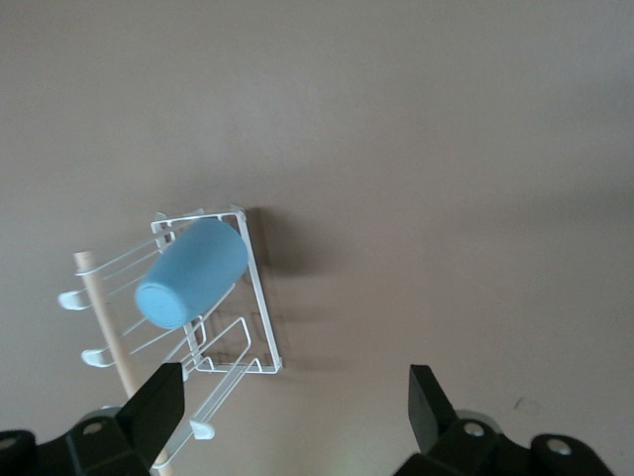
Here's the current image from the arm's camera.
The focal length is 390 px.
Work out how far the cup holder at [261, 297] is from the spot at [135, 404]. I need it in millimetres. about 380 mm
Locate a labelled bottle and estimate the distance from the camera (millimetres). I can't find the labelled bottle in this picture.
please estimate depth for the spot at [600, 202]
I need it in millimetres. about 357 mm
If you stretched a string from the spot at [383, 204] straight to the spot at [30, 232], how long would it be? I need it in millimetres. about 550 mm
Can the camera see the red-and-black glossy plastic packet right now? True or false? false
